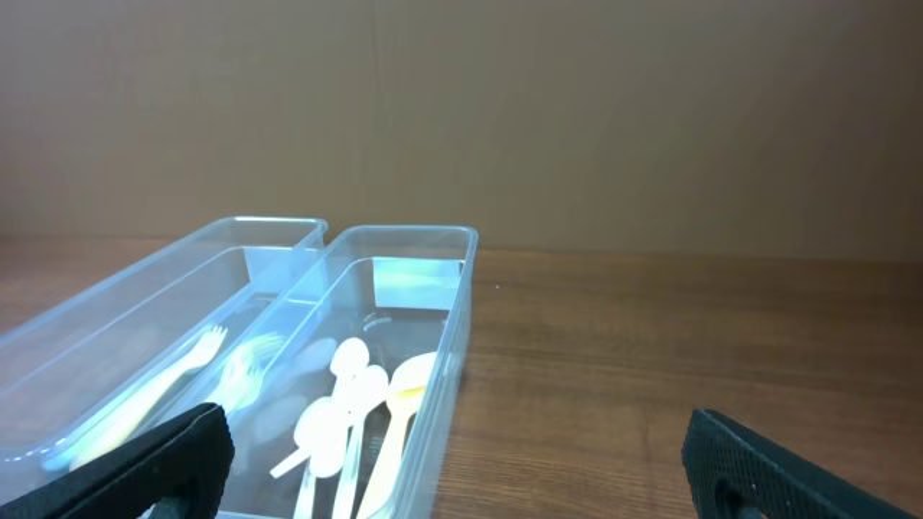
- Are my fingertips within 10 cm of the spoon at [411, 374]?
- nope
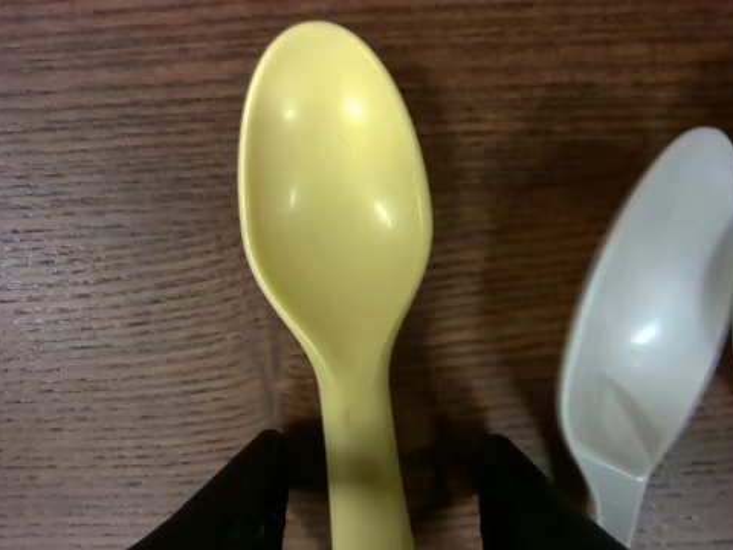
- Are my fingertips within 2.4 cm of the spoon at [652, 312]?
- nope
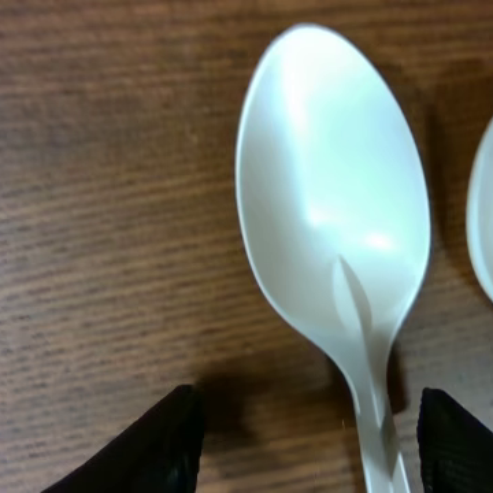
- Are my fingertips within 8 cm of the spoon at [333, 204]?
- yep
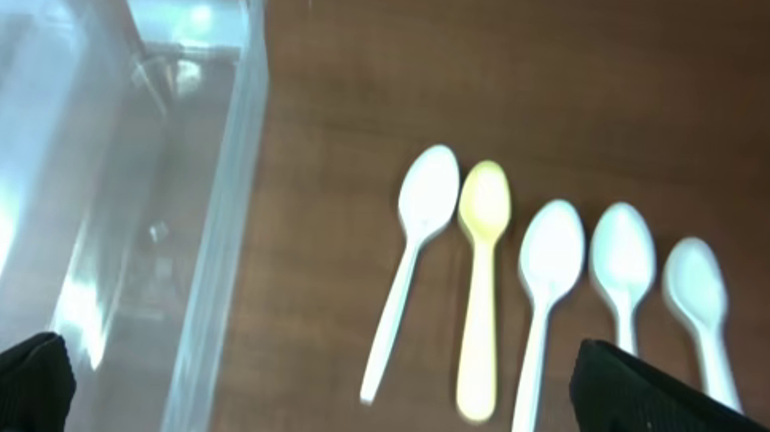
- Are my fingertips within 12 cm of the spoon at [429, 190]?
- nope
